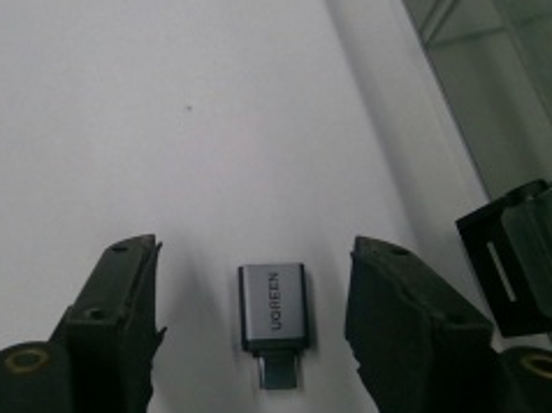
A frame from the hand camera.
need width of the grey usb adapter at pixel (270, 281)
(Unit: cm) Reply in plain English. The grey usb adapter at pixel (270, 281) is roughly 1.4cm across.
Along its longest axis, how long is the grey usb adapter at pixel (270, 281) in cm? Reply in plain English. At full length, the grey usb adapter at pixel (270, 281) measures close to 2.6cm.
Report the depth value at the grey usb adapter at pixel (270, 281). (Unit: cm) Reply in plain English. The range from the camera to the grey usb adapter at pixel (270, 281) is 10.8cm.
